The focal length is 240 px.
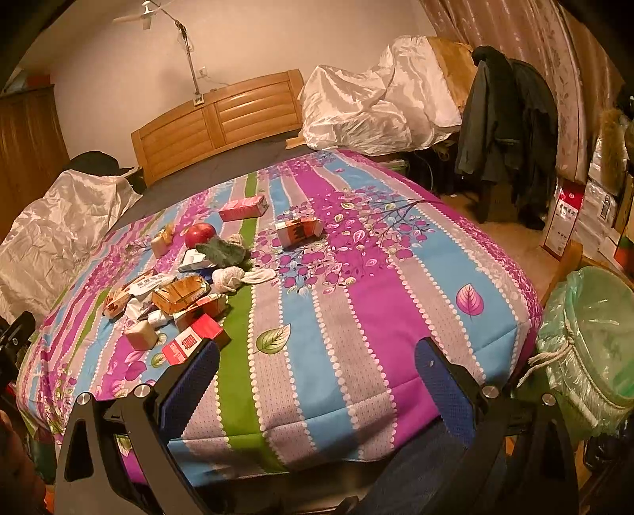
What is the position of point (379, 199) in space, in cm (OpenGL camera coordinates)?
(13.9, 15.4, -50.8)

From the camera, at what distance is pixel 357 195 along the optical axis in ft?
1.810

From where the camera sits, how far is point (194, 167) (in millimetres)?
1525

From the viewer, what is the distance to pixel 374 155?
1.207 m

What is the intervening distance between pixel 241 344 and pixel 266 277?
0.420 ft

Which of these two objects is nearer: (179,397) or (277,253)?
(179,397)

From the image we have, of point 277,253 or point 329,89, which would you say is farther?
point 329,89

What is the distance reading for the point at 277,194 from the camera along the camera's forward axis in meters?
0.687

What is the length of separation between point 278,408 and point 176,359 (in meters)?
0.148

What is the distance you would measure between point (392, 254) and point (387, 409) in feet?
0.750

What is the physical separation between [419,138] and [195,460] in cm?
155.7

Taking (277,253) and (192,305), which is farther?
(277,253)

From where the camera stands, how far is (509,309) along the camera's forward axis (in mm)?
236

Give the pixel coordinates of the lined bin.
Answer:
(594, 341)

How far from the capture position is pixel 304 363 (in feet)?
0.833

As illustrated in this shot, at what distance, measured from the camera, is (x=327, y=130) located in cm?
114.8

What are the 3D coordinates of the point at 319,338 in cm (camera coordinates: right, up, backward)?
(0.4, -8.0, -27.7)

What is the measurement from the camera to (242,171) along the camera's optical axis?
3.529 ft
